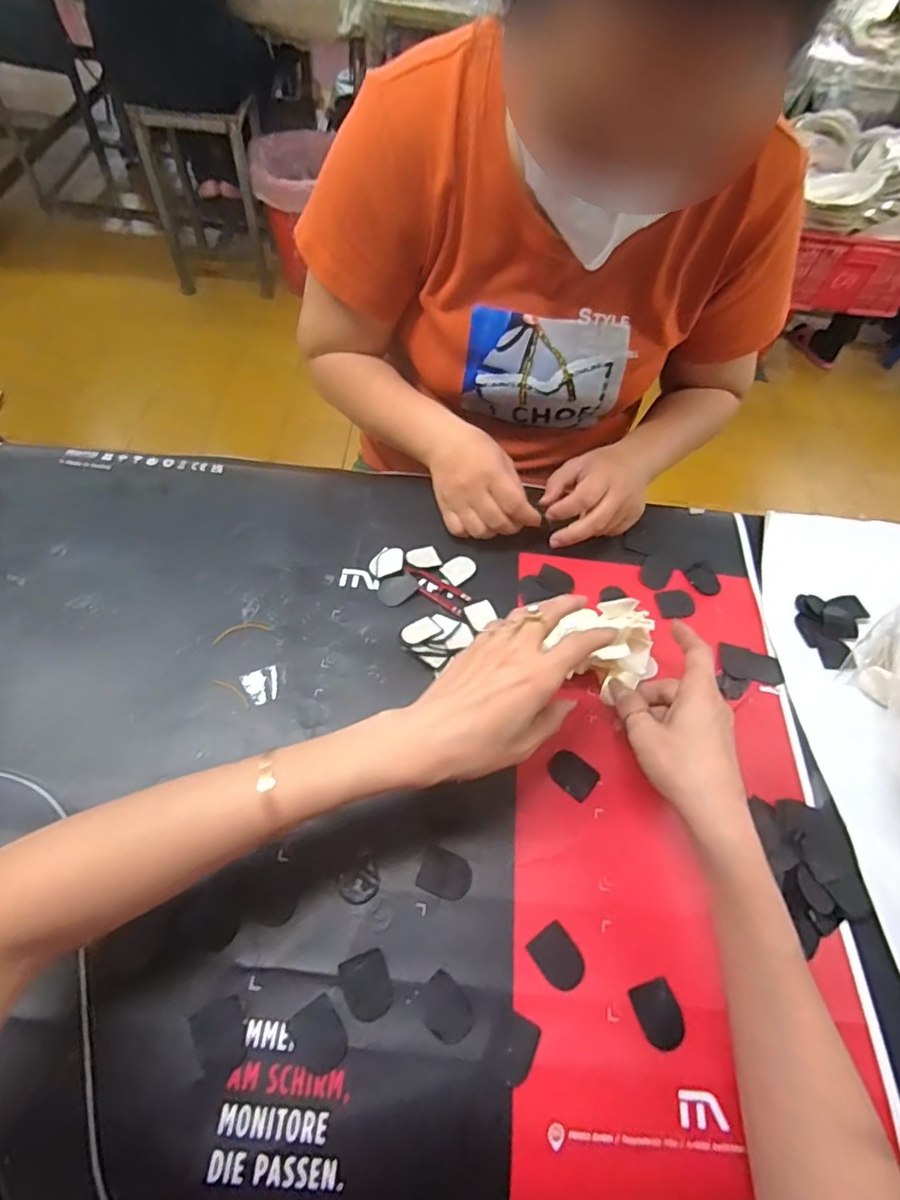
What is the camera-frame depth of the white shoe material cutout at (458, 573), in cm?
50.5
